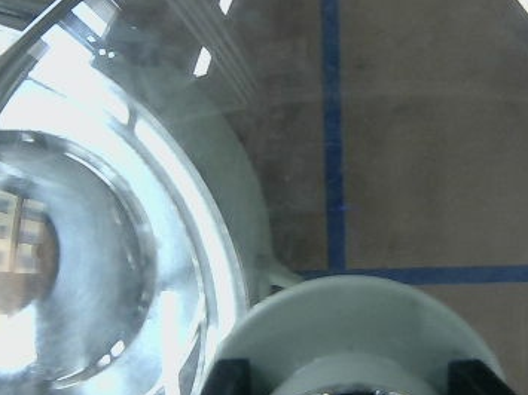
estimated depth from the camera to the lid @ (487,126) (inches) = 13.7
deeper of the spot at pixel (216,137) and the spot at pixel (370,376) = spot at pixel (216,137)
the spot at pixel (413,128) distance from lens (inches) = 14.1
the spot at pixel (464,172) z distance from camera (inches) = 14.5
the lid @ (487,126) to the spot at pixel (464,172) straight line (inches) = 1.3
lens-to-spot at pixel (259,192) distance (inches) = 13.3
